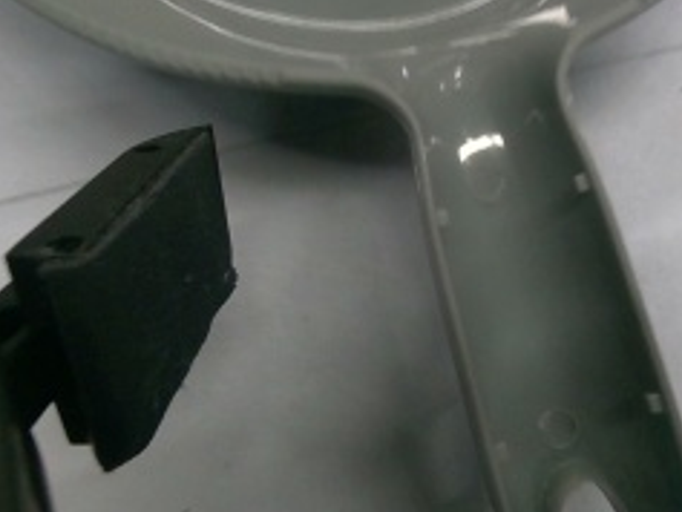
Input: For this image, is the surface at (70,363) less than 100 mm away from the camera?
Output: yes
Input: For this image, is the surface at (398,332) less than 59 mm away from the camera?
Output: no
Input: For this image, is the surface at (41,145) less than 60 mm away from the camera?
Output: no
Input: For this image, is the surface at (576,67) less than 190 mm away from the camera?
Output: yes
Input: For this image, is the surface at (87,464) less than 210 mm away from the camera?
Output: yes
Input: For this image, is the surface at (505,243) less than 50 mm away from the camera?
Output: no
